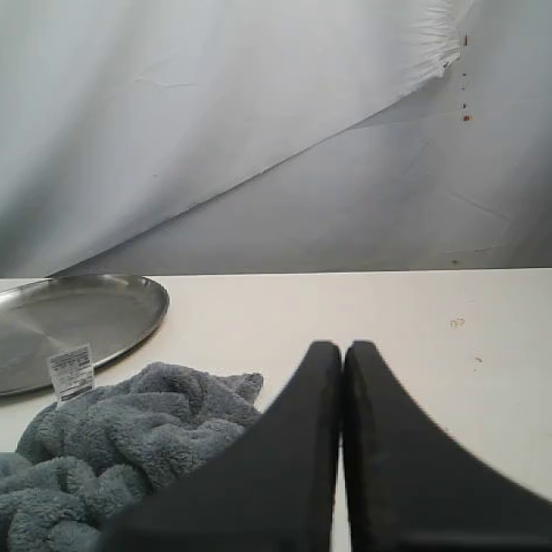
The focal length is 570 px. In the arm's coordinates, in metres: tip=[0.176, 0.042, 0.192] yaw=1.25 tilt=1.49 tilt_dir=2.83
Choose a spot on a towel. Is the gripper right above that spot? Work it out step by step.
Towel: pixel (106, 443)
Going straight down, the gripper lands: below the picture
Gap right in the picture ≈ -0.154 m
Gap up in the picture ≈ 0.176 m
Picture right, in the arm's axes = (cos(yaw), sin(yaw)) = (cos(1.25), sin(1.25)) = (0.315, 0.949)
Picture up, in the arm's axes = (-sin(yaw), cos(yaw)) = (-0.949, 0.315)
Move = gap right * picture right + gap up * picture up = -0.154 * (0.315, 0.949) + 0.176 * (-0.949, 0.315) = (-0.216, -0.091) m
Target = tip + move = (0.176, 0.042) + (-0.216, -0.091) = (-0.040, -0.049) m
Distance to move = sqrt((-0.216)^2 + (-0.091)^2) = 0.234 m
Lined up (within 0.02 m)? 0.234 >= 0.02, so no
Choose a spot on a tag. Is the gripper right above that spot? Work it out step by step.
Tag: pixel (69, 370)
Going straight down, the gripper lands: below the picture
Gap right in the picture ≈ -0.214 m
Gap up in the picture ≈ 0.260 m
Picture right, in the arm's axes = (cos(yaw), sin(yaw)) = (cos(1.25), sin(1.25)) = (0.315, 0.949)
Picture up, in the arm's axes = (-sin(yaw), cos(yaw)) = (-0.949, 0.315)
Move = gap right * picture right + gap up * picture up = -0.214 * (0.315, 0.949) + 0.260 * (-0.949, 0.315) = (-0.314, -0.121) m
Target = tip + move = (0.176, 0.042) + (-0.314, -0.121) = (-0.138, -0.079) m
Distance to move = sqrt((-0.314)^2 + (-0.121)^2) = 0.337 m
Lined up (within 0.02 m)? 0.337 >= 0.02, so no
